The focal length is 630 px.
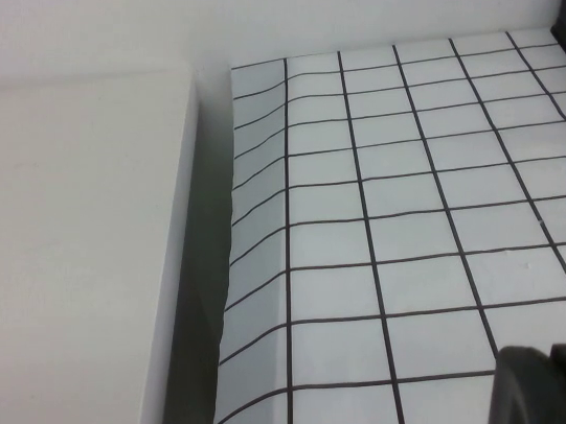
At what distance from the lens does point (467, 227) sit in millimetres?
391

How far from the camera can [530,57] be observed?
1.817 ft

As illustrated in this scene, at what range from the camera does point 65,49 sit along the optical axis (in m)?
0.621

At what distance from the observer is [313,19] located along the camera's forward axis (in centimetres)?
59.6

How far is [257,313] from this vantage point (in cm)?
36.5

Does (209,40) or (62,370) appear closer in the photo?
(62,370)

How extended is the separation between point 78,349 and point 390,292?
17.7cm

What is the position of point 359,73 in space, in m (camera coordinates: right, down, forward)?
(0.069, -0.125, 0.577)

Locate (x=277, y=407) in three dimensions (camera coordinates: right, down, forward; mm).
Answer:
(-3, 95, 307)

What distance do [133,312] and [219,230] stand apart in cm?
34.9

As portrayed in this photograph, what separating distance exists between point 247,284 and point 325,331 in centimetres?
7.1

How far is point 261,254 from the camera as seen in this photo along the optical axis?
40.7 cm

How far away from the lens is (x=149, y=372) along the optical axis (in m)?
0.341

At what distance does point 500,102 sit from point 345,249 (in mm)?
206

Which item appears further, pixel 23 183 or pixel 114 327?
pixel 23 183

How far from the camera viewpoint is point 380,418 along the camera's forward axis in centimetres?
29.3

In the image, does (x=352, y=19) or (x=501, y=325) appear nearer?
(x=501, y=325)

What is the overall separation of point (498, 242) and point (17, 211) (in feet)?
1.108

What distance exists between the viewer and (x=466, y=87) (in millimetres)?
531

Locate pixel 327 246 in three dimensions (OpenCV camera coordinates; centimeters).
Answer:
(2.8, 2.2, 39.4)

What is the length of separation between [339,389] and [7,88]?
19.62 inches
